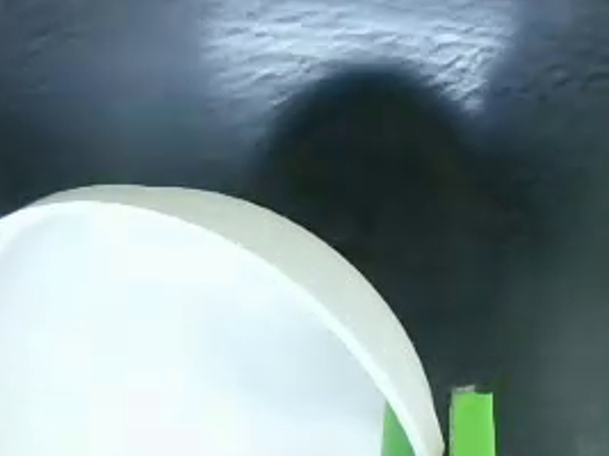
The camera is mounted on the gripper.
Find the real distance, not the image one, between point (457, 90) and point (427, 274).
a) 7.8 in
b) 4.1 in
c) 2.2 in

c

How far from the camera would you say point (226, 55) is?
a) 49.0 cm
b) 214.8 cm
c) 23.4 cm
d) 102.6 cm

c

